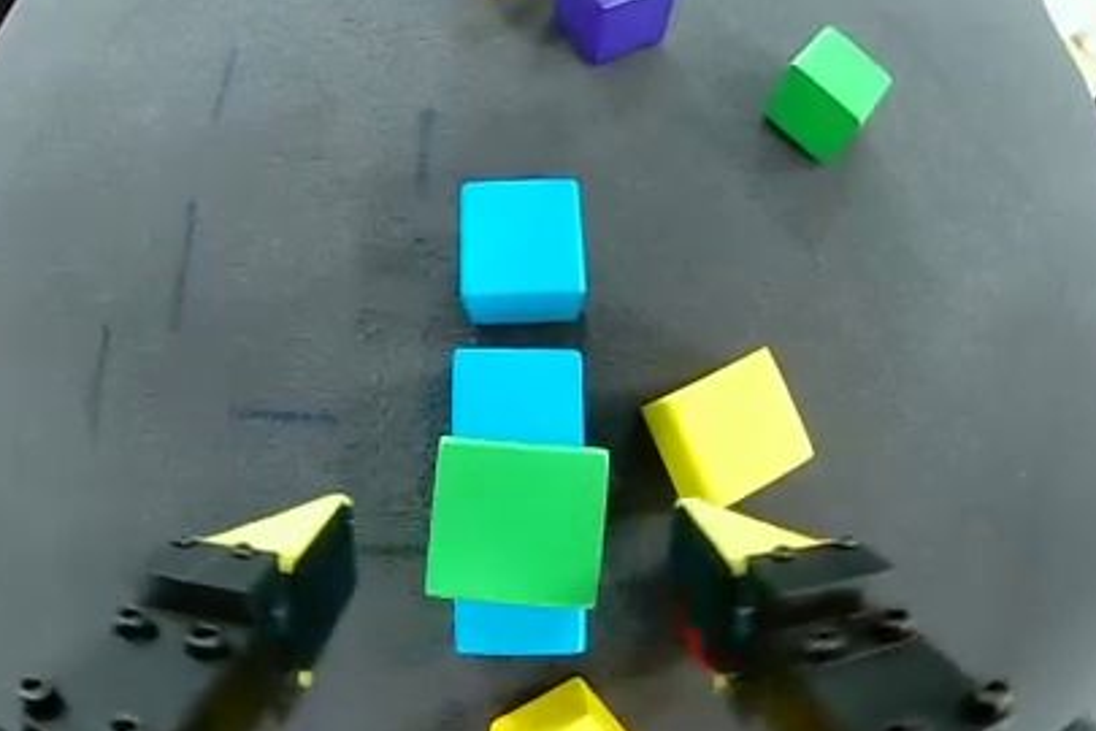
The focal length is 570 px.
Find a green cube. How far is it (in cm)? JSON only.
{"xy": [518, 510], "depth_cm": 9.4}
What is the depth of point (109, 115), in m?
0.194
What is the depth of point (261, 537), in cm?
8.4
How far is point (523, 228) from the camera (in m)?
0.141
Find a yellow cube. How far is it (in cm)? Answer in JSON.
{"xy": [729, 431], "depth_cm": 12.5}
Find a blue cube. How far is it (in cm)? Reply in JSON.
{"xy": [523, 239], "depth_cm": 14.0}
